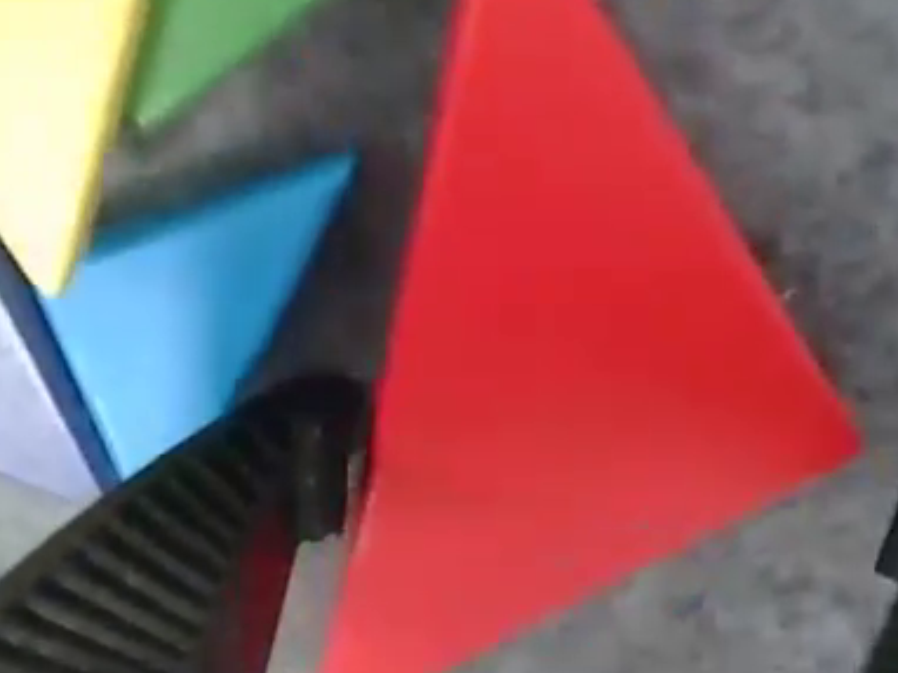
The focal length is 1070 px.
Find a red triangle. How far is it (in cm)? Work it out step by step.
Position in the image: (574, 302)
Edges: (400, 288), (826, 374)
Span in the image = √((826 - 400)² + (374 - 288)²) = 435 px
Actual span ≈ 4.4 cm
Depth = focal length · actual span / span in the image = 1070 · 4.4 / 435 = 10.8 cm
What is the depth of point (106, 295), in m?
0.107
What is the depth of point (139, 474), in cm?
10.0
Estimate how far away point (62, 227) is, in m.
0.098
